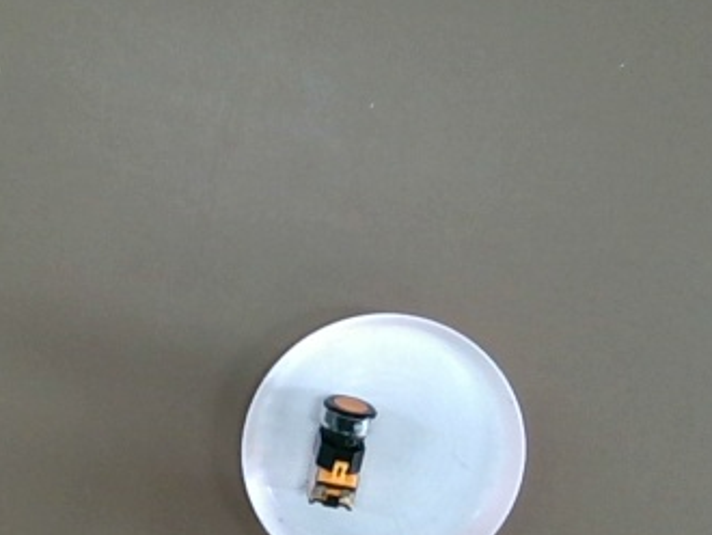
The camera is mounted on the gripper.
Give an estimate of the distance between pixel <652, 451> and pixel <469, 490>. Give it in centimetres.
12.7 cm.
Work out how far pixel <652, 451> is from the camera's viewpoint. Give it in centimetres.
58.4 cm.
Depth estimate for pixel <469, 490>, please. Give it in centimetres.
56.3 cm.
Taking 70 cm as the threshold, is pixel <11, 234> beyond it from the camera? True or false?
False.
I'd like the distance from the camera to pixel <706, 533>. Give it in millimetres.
591 mm.
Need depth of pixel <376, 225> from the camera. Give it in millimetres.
557 mm.
